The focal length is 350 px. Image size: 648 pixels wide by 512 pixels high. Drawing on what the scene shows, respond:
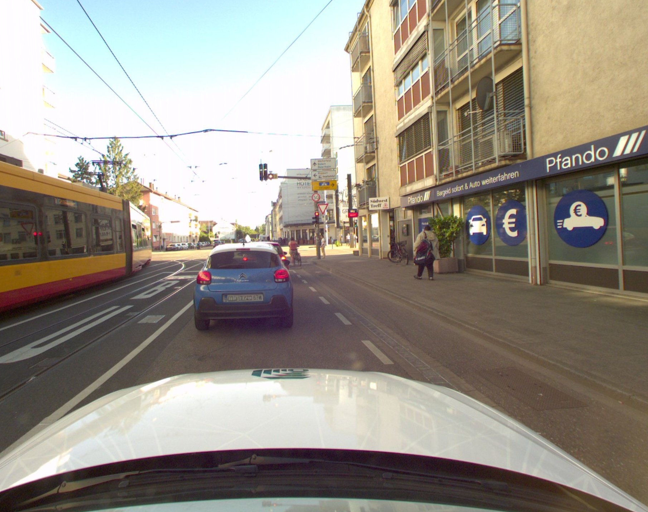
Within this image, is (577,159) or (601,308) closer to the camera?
(601,308)

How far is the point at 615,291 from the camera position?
7.46m

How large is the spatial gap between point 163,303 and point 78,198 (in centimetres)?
417

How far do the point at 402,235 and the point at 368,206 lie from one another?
3.64 metres

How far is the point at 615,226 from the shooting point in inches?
285

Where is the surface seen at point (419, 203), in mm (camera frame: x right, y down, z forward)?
(3685, -2093, 14446)

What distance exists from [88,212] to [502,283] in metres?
11.7

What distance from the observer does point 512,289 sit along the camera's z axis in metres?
8.51

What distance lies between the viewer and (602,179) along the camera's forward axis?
10.5 m

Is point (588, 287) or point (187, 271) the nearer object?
point (588, 287)

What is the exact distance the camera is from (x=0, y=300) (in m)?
6.04

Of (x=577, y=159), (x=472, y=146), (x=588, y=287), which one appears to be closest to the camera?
(x=577, y=159)

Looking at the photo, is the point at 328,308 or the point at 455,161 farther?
the point at 455,161

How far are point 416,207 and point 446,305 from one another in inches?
341

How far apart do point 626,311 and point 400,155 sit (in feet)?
33.7

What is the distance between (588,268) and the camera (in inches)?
312

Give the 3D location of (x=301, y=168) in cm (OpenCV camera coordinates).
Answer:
(-520, -1848, 7341)

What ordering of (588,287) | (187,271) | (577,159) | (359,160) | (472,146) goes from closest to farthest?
(577,159), (588,287), (472,146), (187,271), (359,160)

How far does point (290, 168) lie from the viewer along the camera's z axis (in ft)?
239

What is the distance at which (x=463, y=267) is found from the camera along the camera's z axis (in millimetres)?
12209

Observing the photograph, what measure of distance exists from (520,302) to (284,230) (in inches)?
2670

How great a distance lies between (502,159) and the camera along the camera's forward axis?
29.8ft

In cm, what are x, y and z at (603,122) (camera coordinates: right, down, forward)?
(519, -250, 727)
